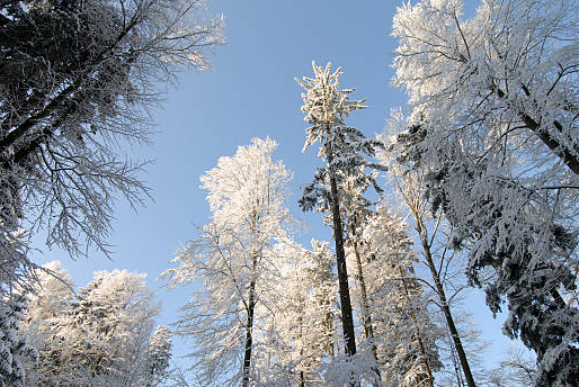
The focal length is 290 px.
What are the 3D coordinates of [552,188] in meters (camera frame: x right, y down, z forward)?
(3.70, -0.07, 4.01)

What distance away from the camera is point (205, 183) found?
428 inches

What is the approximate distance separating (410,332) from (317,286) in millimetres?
5434

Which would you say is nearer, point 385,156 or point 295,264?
point 385,156

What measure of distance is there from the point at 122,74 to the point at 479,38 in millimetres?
6988

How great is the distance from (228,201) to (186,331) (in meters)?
4.27

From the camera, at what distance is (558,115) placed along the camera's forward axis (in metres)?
3.96

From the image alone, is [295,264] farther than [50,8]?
Yes

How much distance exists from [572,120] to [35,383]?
17130mm

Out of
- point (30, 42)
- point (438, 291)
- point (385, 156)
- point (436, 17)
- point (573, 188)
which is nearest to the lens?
point (573, 188)

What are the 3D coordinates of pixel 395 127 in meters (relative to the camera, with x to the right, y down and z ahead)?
(3.74, -2.30, 10.13)

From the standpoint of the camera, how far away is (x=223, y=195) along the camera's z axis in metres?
10.5

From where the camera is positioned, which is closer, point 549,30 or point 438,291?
point 549,30

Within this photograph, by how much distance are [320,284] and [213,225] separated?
8668 mm

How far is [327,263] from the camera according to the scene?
637 inches

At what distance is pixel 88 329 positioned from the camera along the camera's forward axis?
14.4 metres

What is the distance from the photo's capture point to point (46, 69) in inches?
195

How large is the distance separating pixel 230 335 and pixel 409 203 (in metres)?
6.47

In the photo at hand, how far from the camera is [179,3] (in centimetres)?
589

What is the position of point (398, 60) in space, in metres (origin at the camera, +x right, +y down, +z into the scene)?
(2.49, -3.05, 6.62)

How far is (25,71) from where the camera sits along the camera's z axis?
494 centimetres

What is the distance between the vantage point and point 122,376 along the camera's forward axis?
26.6ft

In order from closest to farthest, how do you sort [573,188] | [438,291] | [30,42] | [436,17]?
[573,188], [30,42], [436,17], [438,291]
